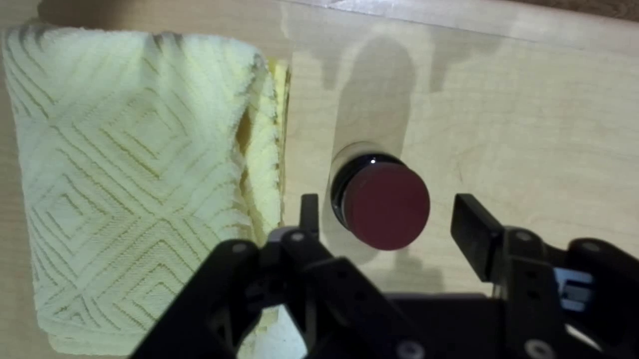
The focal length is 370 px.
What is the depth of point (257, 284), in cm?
11.4
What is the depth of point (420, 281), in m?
0.273
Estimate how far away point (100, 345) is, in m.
0.242
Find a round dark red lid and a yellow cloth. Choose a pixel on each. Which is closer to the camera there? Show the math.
Round dark red lid: at (387, 200), depth ~ 16.3 cm
Yellow cloth: at (150, 111), depth ~ 20.0 cm
Compare the depths: 16.3 < 20.0
Answer: round dark red lid
